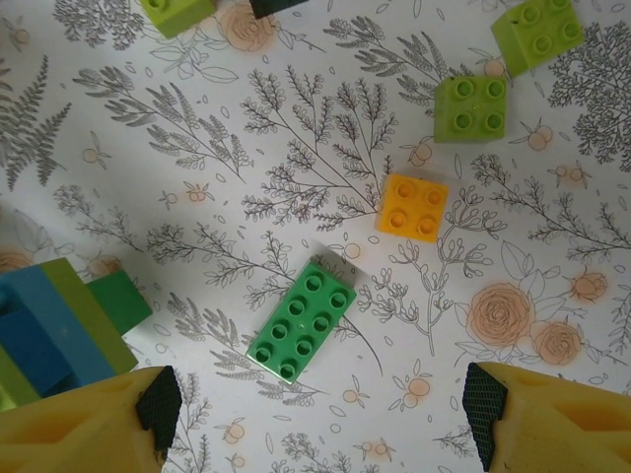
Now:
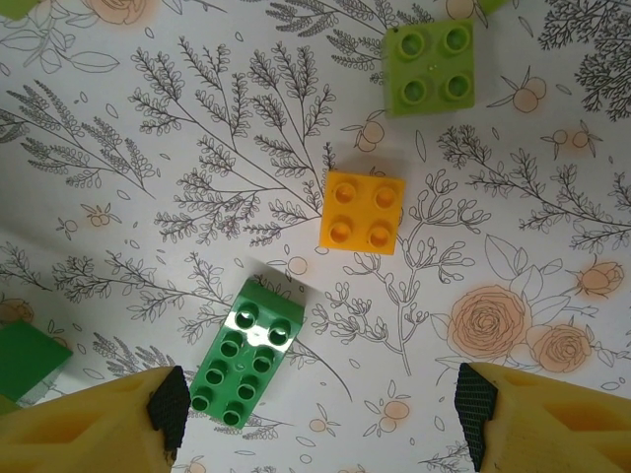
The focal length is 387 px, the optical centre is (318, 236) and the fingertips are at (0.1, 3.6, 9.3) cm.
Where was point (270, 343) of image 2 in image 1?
[331, 306]
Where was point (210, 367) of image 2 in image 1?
[276, 323]
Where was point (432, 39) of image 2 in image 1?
[478, 87]
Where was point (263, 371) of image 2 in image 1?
[321, 330]
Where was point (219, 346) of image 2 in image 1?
[287, 306]
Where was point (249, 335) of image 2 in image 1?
[315, 297]
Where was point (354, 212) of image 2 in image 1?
[409, 206]
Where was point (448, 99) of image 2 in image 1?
[486, 129]
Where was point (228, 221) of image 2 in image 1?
[301, 208]
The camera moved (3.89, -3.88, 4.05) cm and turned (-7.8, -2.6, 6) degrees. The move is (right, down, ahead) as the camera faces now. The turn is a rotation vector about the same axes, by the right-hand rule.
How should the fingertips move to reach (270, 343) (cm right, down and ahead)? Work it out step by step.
Same point in image 1: (331, 306)
Lens distortion: small
With the camera's turn undone = (331, 306) rotated by (7.8, 2.6, -6) degrees = (353, 250)
Shift in y = 250 − 343 = -93 px
Pixels from centre = 250 − 236 = 14 px
Depth = (focal length × move down − pixels from centre × move ahead) / shift = (387 × (-3.88) − 14 × 4.05) / (-93) = (-1501.56 − 56.7) / (-93) = -1558.26 / (-93) = 16.8 cm
Right of the camera = (x − centre x) × depth / focal length = (270 − 318) × 16.8 / 387 = -2.1 cm
Down from the camera = (y − centre y) × depth / focal length = (343 − 236) × 16.8 / 387 = 4.6 cm
Offset = (right, down, depth) − fingertips = (-2.1, 4.6, 16.8) − (0.1, 3.6, 9.3) = (-2.2, 1.0, 7.5) cm
Is that point where the fingertips would close? no
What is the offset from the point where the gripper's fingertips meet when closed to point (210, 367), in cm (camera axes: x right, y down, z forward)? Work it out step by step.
Same point in image 1: (276, 323)
Lens distortion: small
With the camera's turn undone = (276, 323) rotated by (7.8, 2.6, -6) degrees = (301, 272)
Shift in y = 272 − 367 = -95 px
Pixels from centre = 272 − 236 = 36 px
Depth = (focal length × move down − pixels from centre × move ahead) / shift = (387 × (-3.88) − 36 × 4.05) / (-95) = (-1501.56 − 145.8) / (-95) = -1647.36 / (-95) = 17.3 cm
Right of the camera = (x − centre x) × depth / focal length = (210 − 318) × 17.3 / 387 = -4.8 cm
Down from the camera = (y − centre y) × depth / focal length = (367 − 236) × 17.3 / 387 = 5.9 cm
Offset = (right, down, depth) − fingertips = (-4.8, 5.9, 17.3) − (0.1, 3.6, 9.3) = (-4.9, 2.3, 8.0) cm
Is that point where the fingertips would close? no
